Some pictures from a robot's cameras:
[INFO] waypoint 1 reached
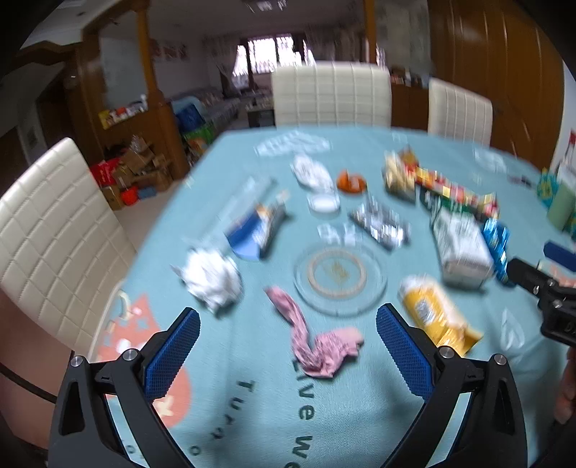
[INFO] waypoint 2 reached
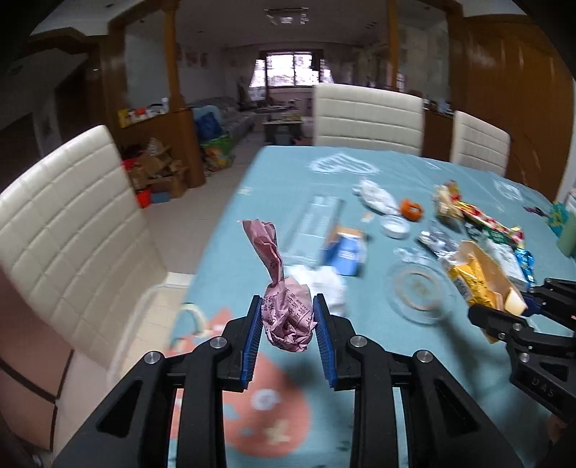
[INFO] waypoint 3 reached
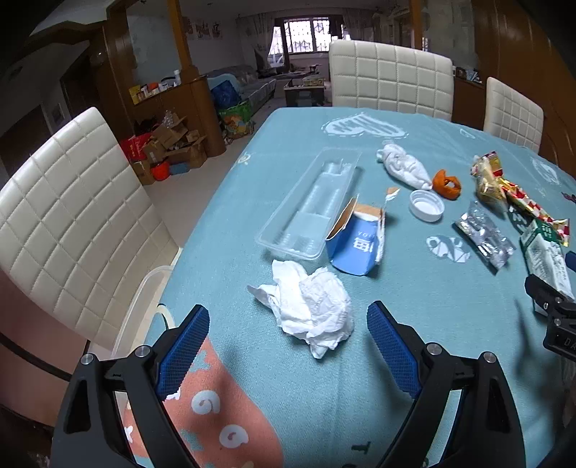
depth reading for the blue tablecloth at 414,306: 6 inches
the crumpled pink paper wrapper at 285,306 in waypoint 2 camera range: 4 inches
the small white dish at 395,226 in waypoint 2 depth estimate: 11 inches
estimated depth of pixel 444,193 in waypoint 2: 12 inches
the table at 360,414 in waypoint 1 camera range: 5 inches
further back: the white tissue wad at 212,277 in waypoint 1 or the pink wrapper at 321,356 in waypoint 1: the white tissue wad
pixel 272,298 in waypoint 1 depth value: 7 inches
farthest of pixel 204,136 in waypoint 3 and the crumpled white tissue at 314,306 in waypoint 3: pixel 204,136 in waypoint 3
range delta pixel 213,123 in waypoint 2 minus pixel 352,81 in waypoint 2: -67 inches
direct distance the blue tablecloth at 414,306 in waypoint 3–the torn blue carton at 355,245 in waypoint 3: 3 inches
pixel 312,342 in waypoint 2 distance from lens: 7 inches
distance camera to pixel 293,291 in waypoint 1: 8 inches
